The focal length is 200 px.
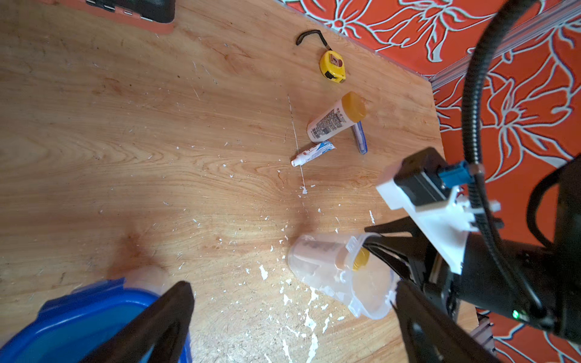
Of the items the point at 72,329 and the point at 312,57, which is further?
the point at 312,57

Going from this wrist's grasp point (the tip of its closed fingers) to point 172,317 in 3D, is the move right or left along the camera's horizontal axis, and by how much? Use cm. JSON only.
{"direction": "left", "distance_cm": 5.0}

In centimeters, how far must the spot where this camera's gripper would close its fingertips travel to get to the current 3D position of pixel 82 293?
11.9

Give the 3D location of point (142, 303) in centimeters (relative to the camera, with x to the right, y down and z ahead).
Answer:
(-8.9, 7.0, 12.0)

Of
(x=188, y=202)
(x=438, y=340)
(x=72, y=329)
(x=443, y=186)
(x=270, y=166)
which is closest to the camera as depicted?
(x=438, y=340)

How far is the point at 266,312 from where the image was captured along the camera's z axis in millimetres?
292

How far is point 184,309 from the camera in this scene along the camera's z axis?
3.58 inches

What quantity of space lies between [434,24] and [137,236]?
2.509ft

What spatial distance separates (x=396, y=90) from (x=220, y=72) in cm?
49.4

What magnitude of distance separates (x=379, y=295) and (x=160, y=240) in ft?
0.855

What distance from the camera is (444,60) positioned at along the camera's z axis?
2.184 ft

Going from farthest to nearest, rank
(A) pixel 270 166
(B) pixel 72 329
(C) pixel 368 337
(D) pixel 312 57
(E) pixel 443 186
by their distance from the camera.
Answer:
1. (D) pixel 312 57
2. (C) pixel 368 337
3. (A) pixel 270 166
4. (E) pixel 443 186
5. (B) pixel 72 329

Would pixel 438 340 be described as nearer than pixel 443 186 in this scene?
Yes

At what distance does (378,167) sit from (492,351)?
2.008 feet

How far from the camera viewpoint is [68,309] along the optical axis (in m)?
0.105

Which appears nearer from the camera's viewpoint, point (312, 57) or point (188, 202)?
point (188, 202)

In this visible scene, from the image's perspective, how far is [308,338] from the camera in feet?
1.037

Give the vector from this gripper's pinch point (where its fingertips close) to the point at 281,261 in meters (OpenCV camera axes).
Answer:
(-0.019, 0.074, 0.222)

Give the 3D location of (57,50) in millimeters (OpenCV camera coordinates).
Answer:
(-270, -133, 231)

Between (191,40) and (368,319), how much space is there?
1.763 feet

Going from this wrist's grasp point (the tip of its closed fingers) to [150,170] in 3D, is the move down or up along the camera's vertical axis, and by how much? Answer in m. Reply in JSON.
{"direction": "up", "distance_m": 0.056}

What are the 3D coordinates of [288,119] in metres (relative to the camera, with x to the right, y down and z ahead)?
(-0.010, -0.098, 0.376)

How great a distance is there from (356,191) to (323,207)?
0.309 ft

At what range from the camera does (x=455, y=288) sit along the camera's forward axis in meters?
0.187

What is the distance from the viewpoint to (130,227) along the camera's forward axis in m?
0.235

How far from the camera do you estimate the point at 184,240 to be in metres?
0.259

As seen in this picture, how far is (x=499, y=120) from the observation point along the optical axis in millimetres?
607
